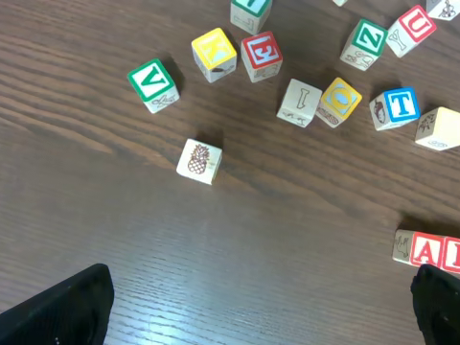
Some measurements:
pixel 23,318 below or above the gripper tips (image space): below
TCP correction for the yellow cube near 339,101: right by 3 inches; up by 0 inches
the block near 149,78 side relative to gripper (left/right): left
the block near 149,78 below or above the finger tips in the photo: above
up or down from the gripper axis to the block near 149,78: up
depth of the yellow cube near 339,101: 11 inches
